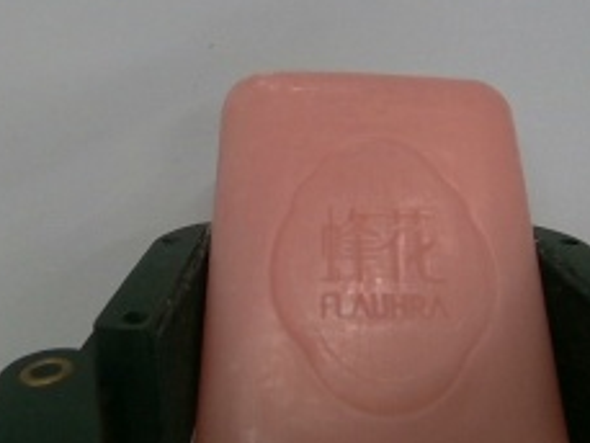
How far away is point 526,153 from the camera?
0.126 metres

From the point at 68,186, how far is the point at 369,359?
0.260 feet

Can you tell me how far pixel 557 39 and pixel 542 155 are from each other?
0.036 meters

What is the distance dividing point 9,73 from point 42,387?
9.7 cm

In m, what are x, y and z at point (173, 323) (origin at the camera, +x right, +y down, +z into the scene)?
(-0.016, 0.013, 0.073)

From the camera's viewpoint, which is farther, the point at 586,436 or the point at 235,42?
the point at 235,42

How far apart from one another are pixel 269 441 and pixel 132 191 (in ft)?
0.224

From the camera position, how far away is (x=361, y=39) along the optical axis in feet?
0.456

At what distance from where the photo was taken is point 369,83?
9.1 centimetres

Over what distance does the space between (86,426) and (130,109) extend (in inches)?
3.46

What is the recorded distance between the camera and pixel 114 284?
11.2cm

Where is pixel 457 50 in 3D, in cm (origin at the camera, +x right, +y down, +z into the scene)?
(4.0, -4.2, 13.8)

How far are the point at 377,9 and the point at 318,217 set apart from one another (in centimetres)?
8.4

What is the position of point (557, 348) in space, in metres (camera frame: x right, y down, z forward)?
(0.039, 0.019, 0.081)

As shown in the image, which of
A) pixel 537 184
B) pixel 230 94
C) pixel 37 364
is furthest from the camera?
pixel 537 184

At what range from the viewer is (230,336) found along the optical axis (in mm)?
76

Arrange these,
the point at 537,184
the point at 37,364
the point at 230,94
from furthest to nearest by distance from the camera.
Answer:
the point at 537,184 → the point at 230,94 → the point at 37,364

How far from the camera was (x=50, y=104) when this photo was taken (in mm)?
129

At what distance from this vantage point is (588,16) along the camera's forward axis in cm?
14.4

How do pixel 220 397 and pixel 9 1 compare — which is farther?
pixel 9 1

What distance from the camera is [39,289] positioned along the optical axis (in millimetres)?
111

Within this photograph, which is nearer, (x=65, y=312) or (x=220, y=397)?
(x=220, y=397)

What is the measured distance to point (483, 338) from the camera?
7.5 cm
